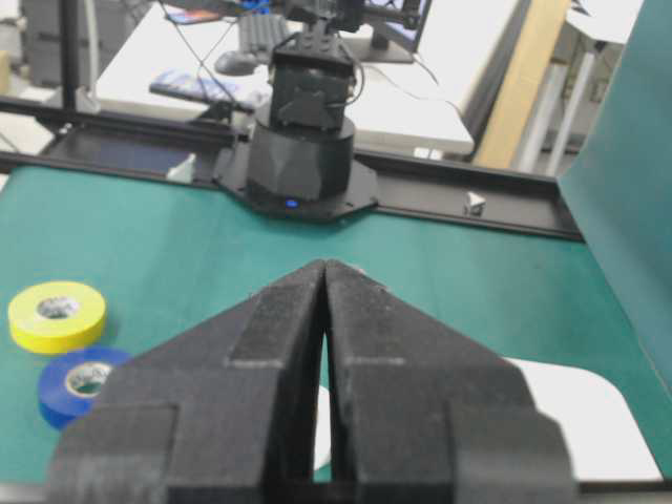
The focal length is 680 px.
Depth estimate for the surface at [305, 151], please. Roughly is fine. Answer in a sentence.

The surface at [305, 151] sits 751 millimetres from the camera.

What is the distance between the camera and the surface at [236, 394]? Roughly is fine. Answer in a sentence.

From the look of it, the surface at [236, 394] is 83 millimetres from the camera.

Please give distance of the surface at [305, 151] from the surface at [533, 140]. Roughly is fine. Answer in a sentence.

The real-world distance between the surface at [305, 151] and the surface at [533, 140] is approximately 2144 millimetres.

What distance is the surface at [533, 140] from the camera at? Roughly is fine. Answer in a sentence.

The depth of the surface at [533, 140] is 2695 millimetres.

